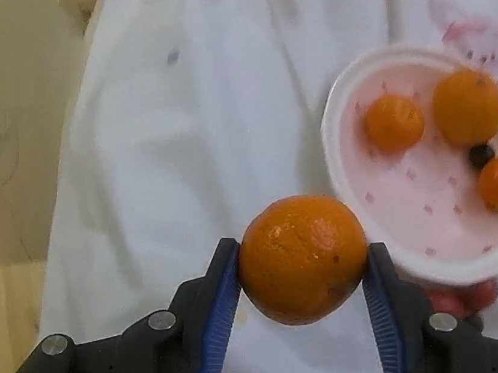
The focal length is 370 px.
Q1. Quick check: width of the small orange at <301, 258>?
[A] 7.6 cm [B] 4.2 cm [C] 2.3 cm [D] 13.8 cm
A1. [B]

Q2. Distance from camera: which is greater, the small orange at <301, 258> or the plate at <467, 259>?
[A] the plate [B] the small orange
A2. [A]

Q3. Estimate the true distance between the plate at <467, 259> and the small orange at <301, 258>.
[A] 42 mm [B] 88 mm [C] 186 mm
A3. [C]

